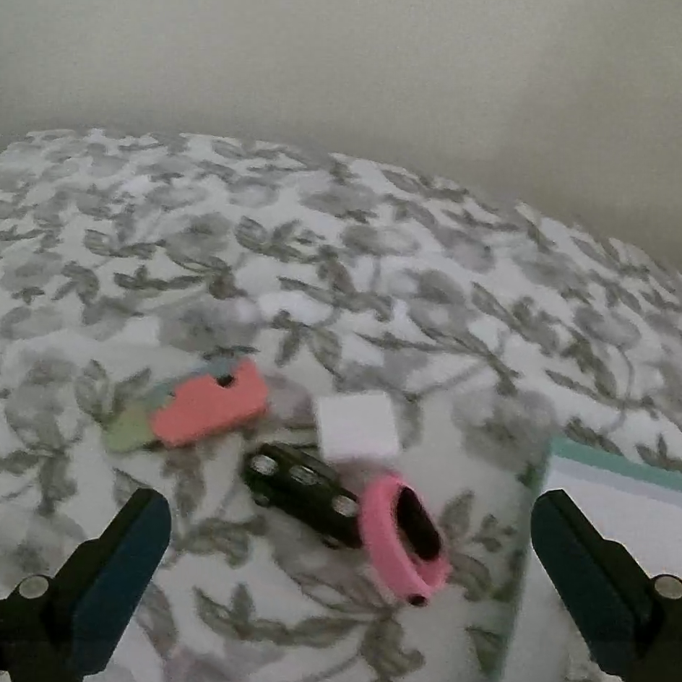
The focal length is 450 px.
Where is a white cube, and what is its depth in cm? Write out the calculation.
Position in the image: (357, 429)
Edges: (318, 430), (396, 424)
Span in the image = sqrt((396 - 318)^2 + (430 - 424)^2) = 78 px
Physical span ≈ 4.1 cm
Depth = focal length * physical span / span in the image = 450 * 4.1 / 78 = 23.7 cm
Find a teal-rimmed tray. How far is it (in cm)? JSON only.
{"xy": [675, 487], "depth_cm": 22.3}
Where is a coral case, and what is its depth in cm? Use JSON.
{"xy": [209, 411], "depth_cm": 24.0}
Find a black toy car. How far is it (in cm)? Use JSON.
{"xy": [303, 494], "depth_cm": 20.4}
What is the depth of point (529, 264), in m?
0.369
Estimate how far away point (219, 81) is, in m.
0.459
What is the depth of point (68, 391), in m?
0.256
